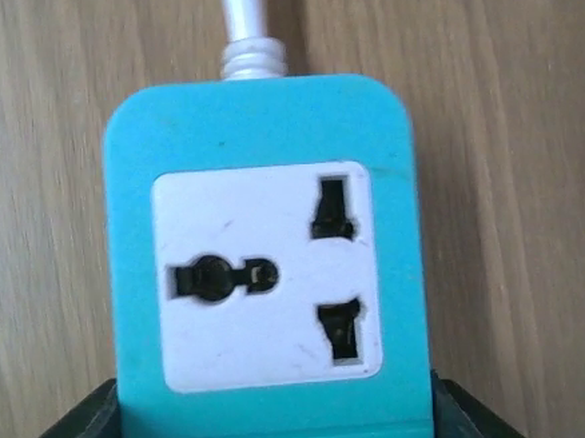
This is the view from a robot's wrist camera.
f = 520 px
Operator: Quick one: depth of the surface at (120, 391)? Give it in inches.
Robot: 3.0 in
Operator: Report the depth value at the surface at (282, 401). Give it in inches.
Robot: 3.1 in
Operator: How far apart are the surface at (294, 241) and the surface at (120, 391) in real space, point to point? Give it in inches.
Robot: 1.4 in
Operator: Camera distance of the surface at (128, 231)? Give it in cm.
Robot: 7.8 cm
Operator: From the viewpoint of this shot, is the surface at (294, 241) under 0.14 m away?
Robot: Yes
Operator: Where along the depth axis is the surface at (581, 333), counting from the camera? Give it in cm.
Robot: 11.3 cm
